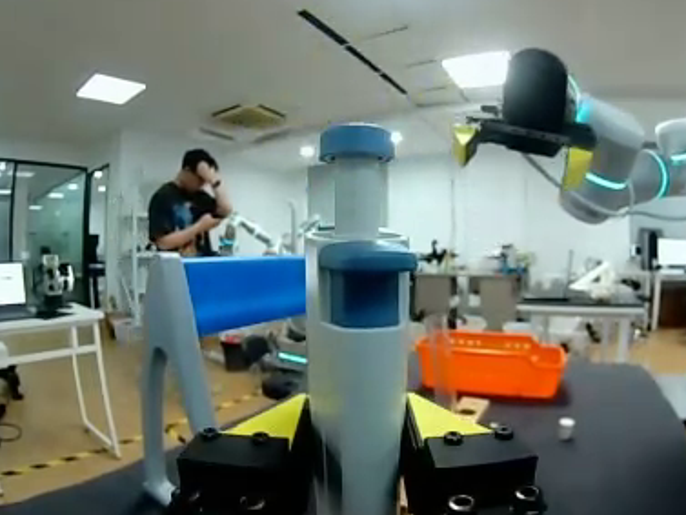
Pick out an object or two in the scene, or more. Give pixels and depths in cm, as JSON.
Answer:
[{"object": "pipette", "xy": [361, 399], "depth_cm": 8.9}]

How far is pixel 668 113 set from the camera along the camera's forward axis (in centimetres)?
294.7

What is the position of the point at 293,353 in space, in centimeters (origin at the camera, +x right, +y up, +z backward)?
(-38.5, -75.5, -294.9)

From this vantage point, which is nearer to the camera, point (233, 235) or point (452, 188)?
point (233, 235)

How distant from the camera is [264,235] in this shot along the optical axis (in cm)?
310.1

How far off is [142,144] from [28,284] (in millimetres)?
2633

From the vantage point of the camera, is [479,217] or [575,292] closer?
[575,292]

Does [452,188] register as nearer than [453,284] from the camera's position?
No

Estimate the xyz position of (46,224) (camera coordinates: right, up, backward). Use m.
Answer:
(-4.332, 0.463, -4.408)

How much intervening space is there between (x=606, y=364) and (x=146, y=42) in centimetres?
331.0

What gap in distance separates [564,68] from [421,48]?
2885 millimetres

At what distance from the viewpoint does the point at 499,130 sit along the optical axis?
1.124 ft

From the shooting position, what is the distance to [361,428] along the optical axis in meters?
0.089

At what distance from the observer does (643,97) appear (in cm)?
281.2

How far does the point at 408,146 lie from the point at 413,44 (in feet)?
9.107

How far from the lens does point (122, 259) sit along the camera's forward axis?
429.3cm

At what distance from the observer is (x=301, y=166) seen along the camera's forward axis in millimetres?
6795

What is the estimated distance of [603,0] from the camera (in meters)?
1.676
